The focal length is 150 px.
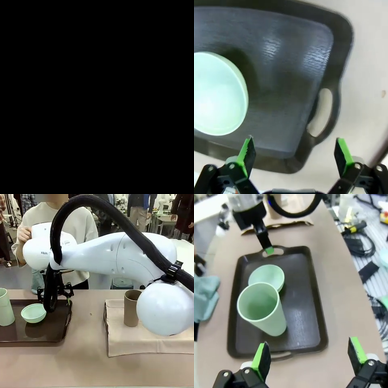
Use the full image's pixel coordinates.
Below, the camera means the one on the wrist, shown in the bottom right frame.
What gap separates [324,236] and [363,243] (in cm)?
32.5

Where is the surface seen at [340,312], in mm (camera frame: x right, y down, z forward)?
(146, 65, 420)

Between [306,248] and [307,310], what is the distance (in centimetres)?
24.7

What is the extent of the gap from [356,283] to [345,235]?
0.46m

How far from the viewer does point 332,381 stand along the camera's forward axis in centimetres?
32.0

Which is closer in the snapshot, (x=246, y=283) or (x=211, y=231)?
(x=246, y=283)

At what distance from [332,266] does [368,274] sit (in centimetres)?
24.8

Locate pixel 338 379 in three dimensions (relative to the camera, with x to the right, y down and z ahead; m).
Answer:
(0.120, 0.230, 0.321)

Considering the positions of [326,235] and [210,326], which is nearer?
[210,326]

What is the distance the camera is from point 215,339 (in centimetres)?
42.0

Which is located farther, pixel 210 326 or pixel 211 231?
pixel 211 231

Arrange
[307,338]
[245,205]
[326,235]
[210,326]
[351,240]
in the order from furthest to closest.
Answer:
[351,240], [326,235], [210,326], [307,338], [245,205]

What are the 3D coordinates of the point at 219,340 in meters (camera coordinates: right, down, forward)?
(-0.232, 0.157, 0.417)

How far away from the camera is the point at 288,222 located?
26.19 inches

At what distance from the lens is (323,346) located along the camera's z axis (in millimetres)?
352

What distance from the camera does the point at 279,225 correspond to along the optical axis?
65.1cm

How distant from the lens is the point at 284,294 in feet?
1.54

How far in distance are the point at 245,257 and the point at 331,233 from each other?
390 millimetres

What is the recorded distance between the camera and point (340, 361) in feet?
1.13

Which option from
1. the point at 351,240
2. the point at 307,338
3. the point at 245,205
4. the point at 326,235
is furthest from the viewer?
the point at 351,240

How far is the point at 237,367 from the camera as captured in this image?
369 mm

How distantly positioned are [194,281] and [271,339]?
35.0 cm

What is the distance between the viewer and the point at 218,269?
579 mm
